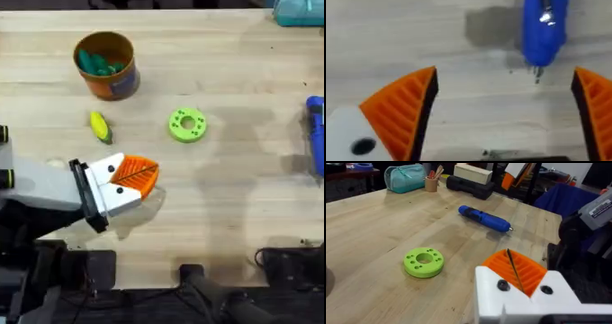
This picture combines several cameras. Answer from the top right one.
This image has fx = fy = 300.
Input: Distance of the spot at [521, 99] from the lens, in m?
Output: 0.376 m.
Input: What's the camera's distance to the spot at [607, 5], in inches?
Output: 12.6 in.
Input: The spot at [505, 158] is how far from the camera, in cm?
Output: 41.0 cm.
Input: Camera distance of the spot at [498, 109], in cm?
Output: 38.4 cm.
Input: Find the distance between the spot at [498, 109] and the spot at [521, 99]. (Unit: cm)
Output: 3.3 cm.
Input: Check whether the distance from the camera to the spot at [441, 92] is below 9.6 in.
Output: No.
